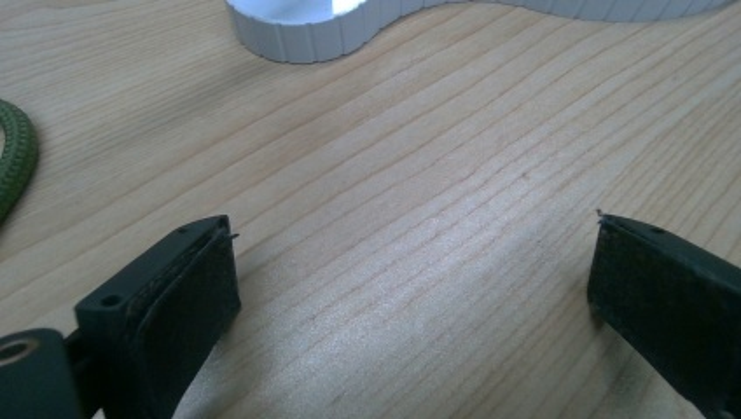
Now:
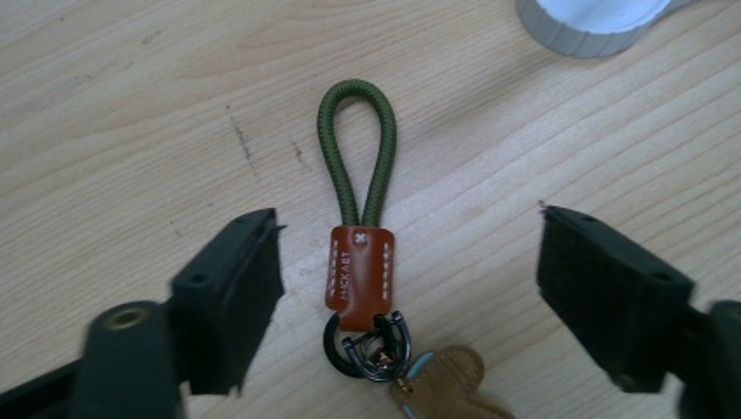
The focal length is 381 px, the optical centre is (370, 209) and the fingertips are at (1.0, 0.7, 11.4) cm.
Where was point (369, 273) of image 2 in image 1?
out of view
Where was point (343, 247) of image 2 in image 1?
out of view
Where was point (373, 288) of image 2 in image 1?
out of view
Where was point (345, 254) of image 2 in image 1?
out of view
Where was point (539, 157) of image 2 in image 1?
[232, 178]
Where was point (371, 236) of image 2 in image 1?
out of view
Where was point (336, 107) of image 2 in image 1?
out of view
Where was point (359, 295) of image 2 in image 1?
out of view
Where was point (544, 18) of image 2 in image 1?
[236, 16]
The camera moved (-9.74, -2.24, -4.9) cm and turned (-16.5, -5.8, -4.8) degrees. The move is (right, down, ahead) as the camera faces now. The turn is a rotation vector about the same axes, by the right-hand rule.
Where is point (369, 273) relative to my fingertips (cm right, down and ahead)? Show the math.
Match in image 1: out of view, so can't triangulate
Depth by eye: about 14.4 cm
Right of the camera = (x - centre x) * depth / focal length = (369 - 370) * 14.4 / 381 = 0.0 cm
Down from the camera = (y - centre y) * depth / focal length = (273 - 209) * 14.4 / 381 = 2.4 cm
From the fingertips = (right, down, depth) - fingertips = (0.0, 2.4, 14.4) - (1.0, 0.7, 11.4) = (-1.0, 1.7, 3.0) cm
Is that point where the fingertips would close? no
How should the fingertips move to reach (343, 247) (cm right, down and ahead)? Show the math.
Match in image 1: out of view, so can't triangulate
Depth by eye: about 14.7 cm
Right of the camera = (x - centre x) * depth / focal length = (343 - 370) * 14.7 / 381 = -1.0 cm
Down from the camera = (y - centre y) * depth / focal length = (247 - 209) * 14.7 / 381 = 1.5 cm
From the fingertips = (right, down, depth) - fingertips = (-1.0, 1.5, 14.7) - (1.0, 0.7, 11.4) = (-2.0, 0.8, 3.3) cm
Is that point where the fingertips would close? no
